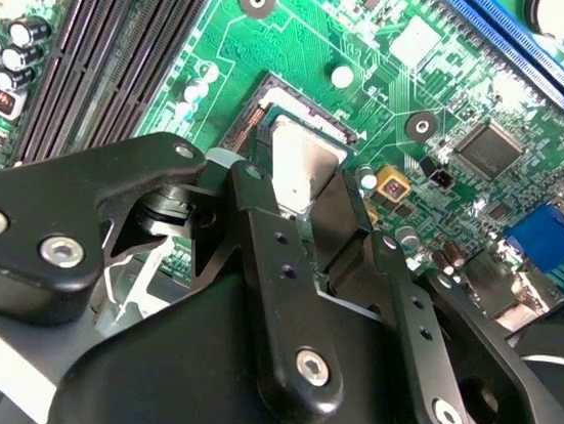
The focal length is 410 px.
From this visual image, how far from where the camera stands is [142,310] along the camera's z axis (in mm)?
172

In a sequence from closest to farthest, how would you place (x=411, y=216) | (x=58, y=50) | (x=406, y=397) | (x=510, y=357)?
(x=406, y=397)
(x=510, y=357)
(x=58, y=50)
(x=411, y=216)

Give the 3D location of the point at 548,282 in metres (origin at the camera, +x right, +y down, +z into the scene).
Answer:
(0.109, 0.029, 0.168)

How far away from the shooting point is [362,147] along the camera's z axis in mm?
159

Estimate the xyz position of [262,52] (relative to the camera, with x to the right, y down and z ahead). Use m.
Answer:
(-0.007, -0.055, 0.139)

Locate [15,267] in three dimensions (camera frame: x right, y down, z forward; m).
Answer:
(-0.039, 0.008, 0.058)

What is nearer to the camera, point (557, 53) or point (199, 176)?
point (199, 176)

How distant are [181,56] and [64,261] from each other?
0.325 feet

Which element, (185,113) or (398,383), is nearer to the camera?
(398,383)

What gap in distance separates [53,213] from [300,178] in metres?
0.099

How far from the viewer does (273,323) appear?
0.227 ft

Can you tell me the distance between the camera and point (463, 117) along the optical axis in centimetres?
15.2

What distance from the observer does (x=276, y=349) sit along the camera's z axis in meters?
0.065

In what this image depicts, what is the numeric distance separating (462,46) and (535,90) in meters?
0.033

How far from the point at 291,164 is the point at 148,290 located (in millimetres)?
84

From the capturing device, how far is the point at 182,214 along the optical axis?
0.361ft

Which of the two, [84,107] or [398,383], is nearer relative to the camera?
[398,383]

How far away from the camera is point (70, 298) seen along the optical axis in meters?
0.062

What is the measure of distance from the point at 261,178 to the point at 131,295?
91mm

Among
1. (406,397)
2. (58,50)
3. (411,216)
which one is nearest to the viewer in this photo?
(406,397)

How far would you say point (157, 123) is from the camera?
15.4 centimetres

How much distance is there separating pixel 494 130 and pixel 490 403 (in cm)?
9.9

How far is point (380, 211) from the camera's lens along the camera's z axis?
175 mm
